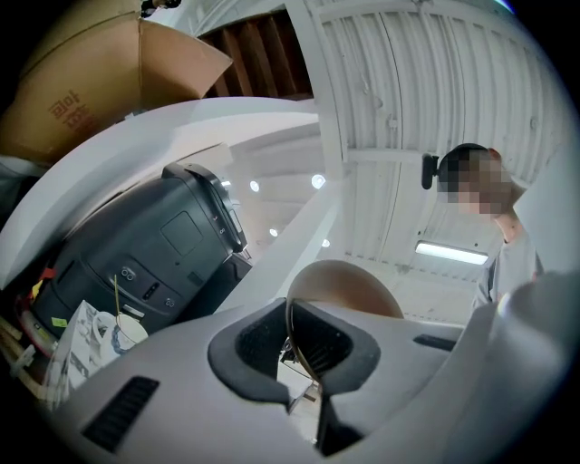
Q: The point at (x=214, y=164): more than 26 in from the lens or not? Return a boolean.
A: true
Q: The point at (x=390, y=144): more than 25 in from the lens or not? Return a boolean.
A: true
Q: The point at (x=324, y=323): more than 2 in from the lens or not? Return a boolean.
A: true
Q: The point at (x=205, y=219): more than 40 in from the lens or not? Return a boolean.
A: false
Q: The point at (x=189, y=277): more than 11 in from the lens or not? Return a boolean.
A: true
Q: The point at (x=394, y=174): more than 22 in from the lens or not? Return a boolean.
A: true
